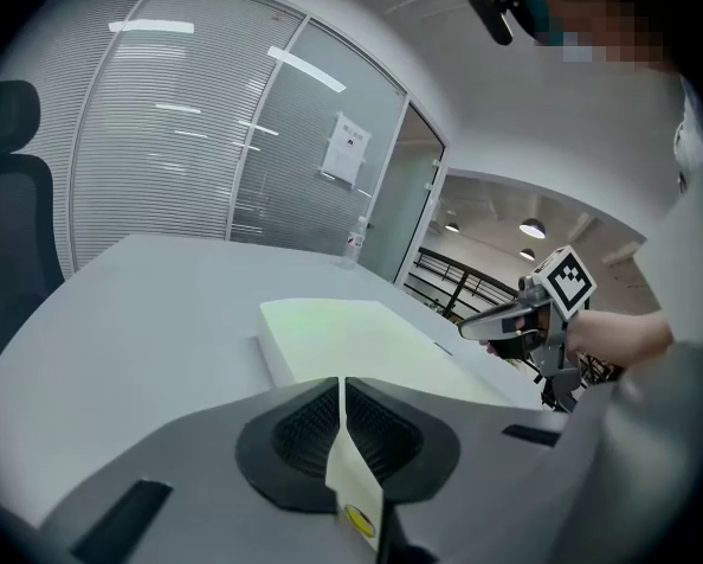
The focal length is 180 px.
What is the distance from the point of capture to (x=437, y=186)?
198.6 cm

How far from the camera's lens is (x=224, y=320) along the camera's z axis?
23.9 centimetres

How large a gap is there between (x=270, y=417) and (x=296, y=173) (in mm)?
1346

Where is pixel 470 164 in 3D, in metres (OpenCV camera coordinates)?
(1.490, -1.482, 1.797)

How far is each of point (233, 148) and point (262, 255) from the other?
2.639 ft

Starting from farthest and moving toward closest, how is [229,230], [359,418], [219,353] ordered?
[229,230]
[219,353]
[359,418]

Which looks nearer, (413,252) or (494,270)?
(413,252)

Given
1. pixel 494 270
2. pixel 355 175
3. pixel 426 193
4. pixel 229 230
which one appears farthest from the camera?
pixel 494 270

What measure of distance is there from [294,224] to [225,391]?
1261 mm

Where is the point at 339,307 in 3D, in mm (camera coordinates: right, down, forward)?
(-20, 41, 285)

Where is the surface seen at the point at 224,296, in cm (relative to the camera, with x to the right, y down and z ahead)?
(-24.3, 2.6, 29.5)

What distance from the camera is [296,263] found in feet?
2.03

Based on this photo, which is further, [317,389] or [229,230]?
[229,230]

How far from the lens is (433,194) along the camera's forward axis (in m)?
2.01

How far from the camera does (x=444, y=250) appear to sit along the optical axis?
4700 millimetres

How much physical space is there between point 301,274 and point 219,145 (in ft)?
3.21

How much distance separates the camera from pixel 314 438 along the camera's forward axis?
0.07 m

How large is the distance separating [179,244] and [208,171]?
66.4cm

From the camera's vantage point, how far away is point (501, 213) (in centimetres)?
307.1

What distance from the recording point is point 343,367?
0.16m

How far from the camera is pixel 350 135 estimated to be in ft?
3.81

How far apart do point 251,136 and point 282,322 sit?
1.21m

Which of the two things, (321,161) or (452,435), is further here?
(321,161)
